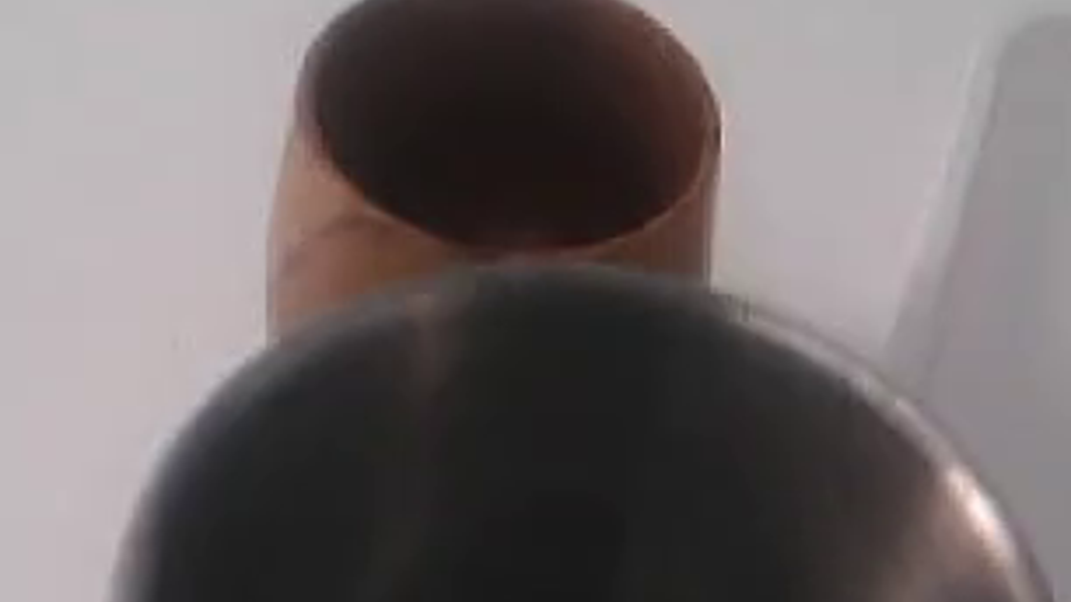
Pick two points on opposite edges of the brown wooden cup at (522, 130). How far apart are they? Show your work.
Real size ≈ 7.1 cm
Edge pixels: (285, 162), (715, 105)
Size in pixels = sqrt((715 - 285)^2 + (162 - 105)^2) = 434 px
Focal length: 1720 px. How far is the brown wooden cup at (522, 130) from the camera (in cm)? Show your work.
Distance from the camera = focal length * real size / size in pixels = 1720 * 7.1 / 434 = 28.1 cm
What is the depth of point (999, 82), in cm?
42.6
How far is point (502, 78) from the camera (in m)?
0.295
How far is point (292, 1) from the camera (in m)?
0.426
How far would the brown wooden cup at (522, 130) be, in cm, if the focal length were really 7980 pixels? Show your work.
Distance from the camera = focal length * real size / size in pixels = 7980 * 7.1 / 434 = 130.5 cm
